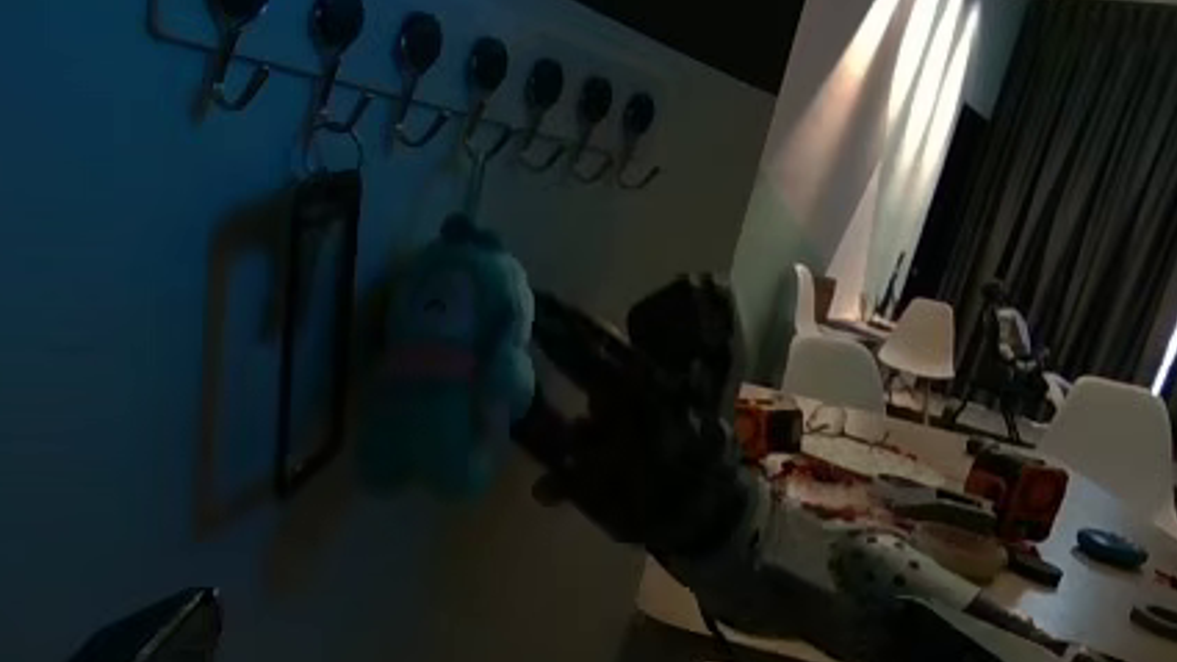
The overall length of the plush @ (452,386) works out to 10.2 cm.
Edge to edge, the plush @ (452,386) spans 5.8 cm.
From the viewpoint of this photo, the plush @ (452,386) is 41.7 cm away.
